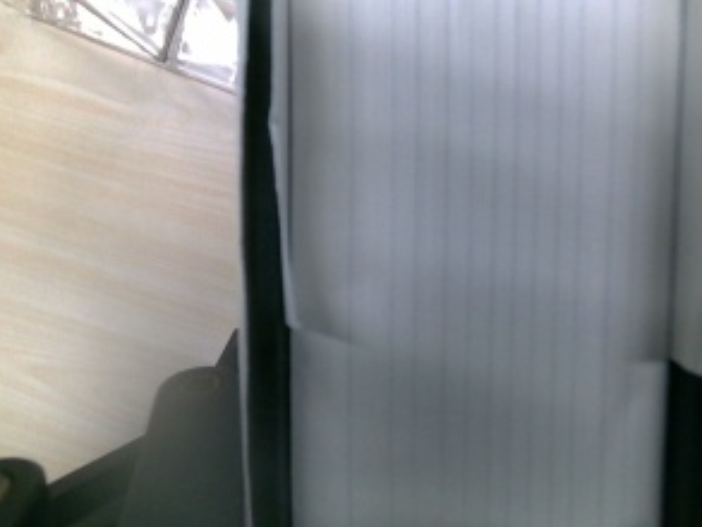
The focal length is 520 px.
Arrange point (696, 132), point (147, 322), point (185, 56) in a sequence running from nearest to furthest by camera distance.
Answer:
point (696, 132)
point (185, 56)
point (147, 322)

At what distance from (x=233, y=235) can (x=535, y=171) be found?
0.24m

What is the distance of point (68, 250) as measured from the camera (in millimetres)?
291

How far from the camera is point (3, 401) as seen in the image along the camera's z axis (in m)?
0.30

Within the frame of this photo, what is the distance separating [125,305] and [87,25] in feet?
0.49

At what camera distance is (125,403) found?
303mm

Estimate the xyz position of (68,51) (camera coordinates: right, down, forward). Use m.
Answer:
(-0.147, -0.110, 0.276)

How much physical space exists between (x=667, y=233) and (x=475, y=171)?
0.076 ft

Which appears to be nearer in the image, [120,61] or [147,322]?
[120,61]

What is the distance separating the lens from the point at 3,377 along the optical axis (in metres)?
0.30

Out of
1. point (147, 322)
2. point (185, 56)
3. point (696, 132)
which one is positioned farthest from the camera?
point (147, 322)

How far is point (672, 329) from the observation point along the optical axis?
0.06 m

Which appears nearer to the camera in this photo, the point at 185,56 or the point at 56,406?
the point at 185,56

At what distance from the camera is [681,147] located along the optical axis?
57 mm

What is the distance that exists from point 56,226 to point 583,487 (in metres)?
0.30

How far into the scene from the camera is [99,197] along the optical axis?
286 mm

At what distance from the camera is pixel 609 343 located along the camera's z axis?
5.9 cm

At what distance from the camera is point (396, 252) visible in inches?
2.33

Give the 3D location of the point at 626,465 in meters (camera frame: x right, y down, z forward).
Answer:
(0.033, 0.024, 0.061)

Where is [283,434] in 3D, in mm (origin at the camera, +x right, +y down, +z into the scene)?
(-8, 21, 63)

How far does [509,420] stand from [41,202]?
0.30 metres

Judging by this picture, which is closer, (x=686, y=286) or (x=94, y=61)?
(x=686, y=286)
